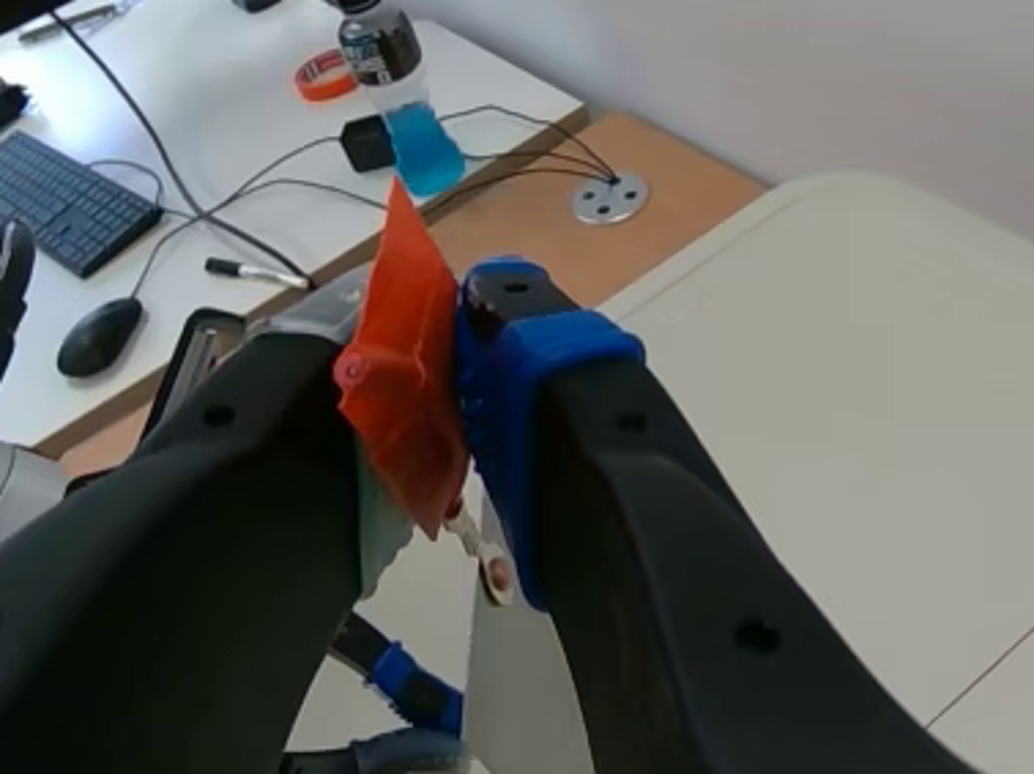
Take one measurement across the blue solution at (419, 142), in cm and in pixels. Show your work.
True size ≈ 9.2 cm
Edge pixels: (402, 107), (442, 188)
Size in the image = √((442 − 402)² + (188 − 107)²) = 90 px
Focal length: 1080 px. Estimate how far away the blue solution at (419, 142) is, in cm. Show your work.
Depth = focal length × true size ÷ size in the image = 1080 × 9.2 ÷ 90 = 110.4 cm
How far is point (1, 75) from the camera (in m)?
1.604
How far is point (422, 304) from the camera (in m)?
0.112
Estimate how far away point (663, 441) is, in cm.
9.0
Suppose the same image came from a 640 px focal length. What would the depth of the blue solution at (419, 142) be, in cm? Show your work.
Depth = focal length × true size ÷ size in the image = 640 × 9.2 ÷ 90 = 65.4 cm
